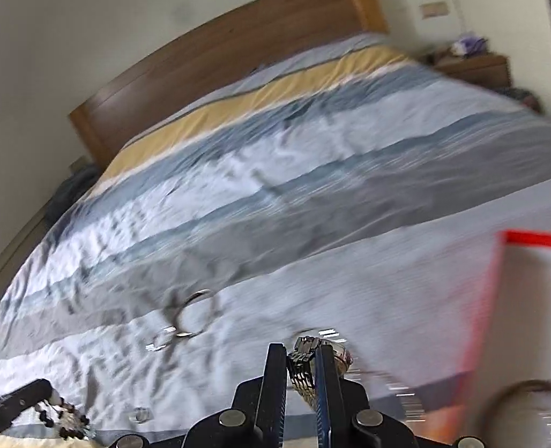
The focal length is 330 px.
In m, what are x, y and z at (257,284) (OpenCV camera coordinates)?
(-0.021, 0.071, 0.382)

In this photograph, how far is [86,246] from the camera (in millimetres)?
861

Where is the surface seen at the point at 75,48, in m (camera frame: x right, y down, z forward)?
(-1.220, -1.112, 1.541)

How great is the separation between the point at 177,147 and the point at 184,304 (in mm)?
1020

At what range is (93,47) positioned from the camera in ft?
5.09

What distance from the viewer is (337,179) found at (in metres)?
0.52

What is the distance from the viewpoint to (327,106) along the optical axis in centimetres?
93.8

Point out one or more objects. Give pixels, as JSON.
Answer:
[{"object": "dark bangle", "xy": [531, 427]}, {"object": "watch", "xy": [309, 365]}]

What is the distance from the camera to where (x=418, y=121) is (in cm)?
60.0

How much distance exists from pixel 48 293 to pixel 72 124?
1.48 m

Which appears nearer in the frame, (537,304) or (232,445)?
(232,445)

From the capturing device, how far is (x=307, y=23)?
1.48m

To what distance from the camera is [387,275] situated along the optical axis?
0.30 m

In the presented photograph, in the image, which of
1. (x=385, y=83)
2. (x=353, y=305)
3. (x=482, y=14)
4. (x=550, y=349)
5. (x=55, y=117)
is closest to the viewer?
(x=550, y=349)

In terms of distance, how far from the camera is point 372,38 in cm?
129.0

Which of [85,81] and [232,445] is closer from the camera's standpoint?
[232,445]

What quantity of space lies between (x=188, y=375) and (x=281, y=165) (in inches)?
18.32

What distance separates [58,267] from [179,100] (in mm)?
1169
